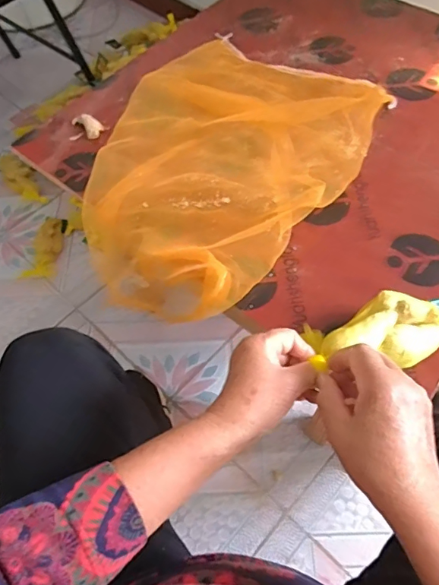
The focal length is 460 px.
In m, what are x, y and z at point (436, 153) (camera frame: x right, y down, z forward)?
(0.283, -0.182, 0.602)

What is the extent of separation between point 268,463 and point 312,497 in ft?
0.32

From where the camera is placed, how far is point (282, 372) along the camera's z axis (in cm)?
37.8

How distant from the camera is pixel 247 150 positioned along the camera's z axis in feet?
2.00

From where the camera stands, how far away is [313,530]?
0.81 meters

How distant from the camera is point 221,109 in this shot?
25.28 inches

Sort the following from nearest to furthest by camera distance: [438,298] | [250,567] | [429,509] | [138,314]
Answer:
[429,509] → [250,567] → [438,298] → [138,314]

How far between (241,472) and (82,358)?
0.47 m

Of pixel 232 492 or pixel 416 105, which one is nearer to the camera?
pixel 416 105

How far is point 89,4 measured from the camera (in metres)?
1.74

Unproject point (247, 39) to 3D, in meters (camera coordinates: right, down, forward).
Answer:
(0.046, -0.405, 0.740)

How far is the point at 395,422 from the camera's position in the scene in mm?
320

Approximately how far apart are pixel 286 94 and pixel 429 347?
39.7 centimetres

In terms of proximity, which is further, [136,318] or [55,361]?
[136,318]

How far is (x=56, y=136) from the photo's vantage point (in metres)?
0.64

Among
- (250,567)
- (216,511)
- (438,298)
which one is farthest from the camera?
(216,511)

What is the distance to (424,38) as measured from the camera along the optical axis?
2.358 ft

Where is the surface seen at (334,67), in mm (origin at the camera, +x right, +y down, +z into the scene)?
(175, -340, 699)

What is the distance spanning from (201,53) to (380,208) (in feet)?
1.22

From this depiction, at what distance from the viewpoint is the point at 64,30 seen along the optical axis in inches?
44.22

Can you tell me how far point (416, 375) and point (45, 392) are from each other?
0.38 meters

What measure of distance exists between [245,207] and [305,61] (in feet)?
1.01

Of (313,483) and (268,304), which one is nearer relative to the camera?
(268,304)
